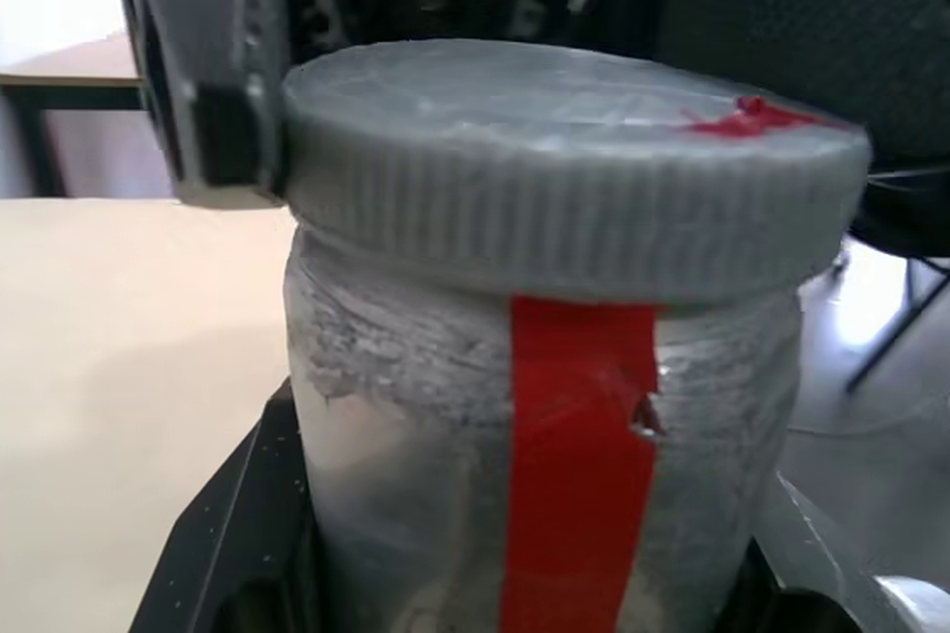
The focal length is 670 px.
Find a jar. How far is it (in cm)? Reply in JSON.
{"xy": [479, 186], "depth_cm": 5.1}
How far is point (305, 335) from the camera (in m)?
0.059
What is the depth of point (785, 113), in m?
0.059
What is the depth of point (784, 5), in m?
0.060
